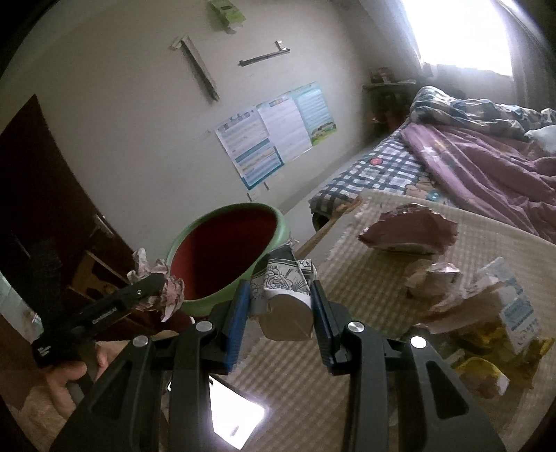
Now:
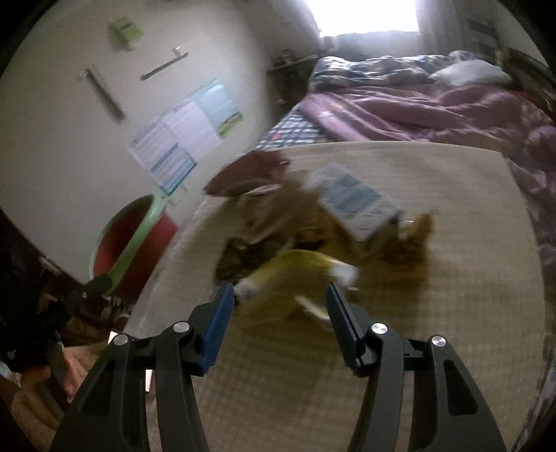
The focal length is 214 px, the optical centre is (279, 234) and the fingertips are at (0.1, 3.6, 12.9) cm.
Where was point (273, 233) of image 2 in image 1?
[455, 329]
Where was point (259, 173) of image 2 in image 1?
[427, 239]
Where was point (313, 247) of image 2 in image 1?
[483, 352]
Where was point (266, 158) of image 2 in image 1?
[439, 225]
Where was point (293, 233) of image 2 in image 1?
[467, 331]
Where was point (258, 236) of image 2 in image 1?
[437, 327]
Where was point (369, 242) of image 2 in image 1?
[519, 355]
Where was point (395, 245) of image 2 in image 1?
[530, 360]
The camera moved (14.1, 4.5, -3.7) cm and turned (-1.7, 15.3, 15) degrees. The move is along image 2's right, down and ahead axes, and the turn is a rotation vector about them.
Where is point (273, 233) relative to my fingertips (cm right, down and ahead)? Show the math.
Same point in image 1: (455, 329)
Lens distortion: too large to triangulate
Depth by eye ~ 20.9 cm
Right of the camera = (x - centre x) * depth / focal length = (273 - 279) * 20.9 / 214 = -0.6 cm
Down from the camera = (y - centre y) * depth / focal length = (233 - 234) * 20.9 / 214 = -0.1 cm
Offset = (right, down, depth) - fingertips = (-0.6, -0.1, 20.9) - (0.1, 3.6, 12.9) = (-0.7, -3.7, 8.0) cm
Is that point where the fingertips would close? no
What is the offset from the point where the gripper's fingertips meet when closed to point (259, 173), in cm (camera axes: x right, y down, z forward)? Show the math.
Same point in image 1: (427, 239)
Lens distortion: too large to triangulate
Depth by eye ~ 29.2 cm
Right of the camera ~ -2.7 cm
Down from the camera ~ -8.5 cm
Offset = (right, down, depth) - fingertips = (-2.7, -8.5, 29.2) - (0.1, 3.6, 12.9) = (-2.8, -12.1, 16.3) cm
Is that point where the fingertips would close? no
